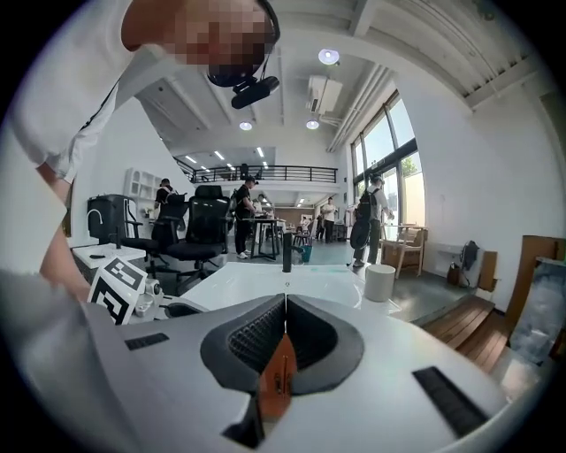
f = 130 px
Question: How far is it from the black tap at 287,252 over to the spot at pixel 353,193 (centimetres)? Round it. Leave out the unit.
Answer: 604

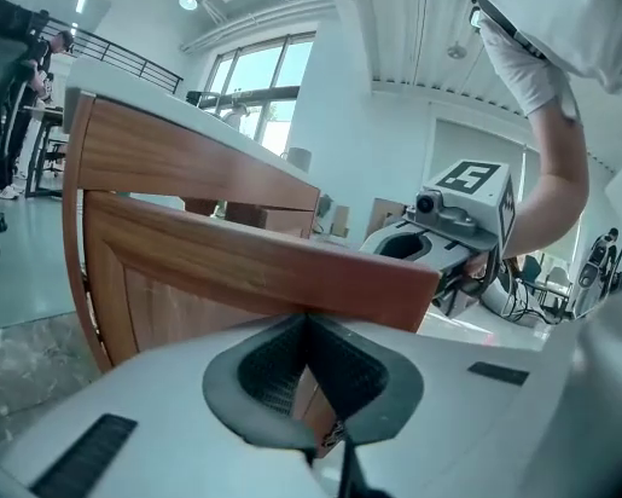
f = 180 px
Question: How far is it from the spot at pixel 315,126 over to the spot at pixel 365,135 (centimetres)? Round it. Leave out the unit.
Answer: 92

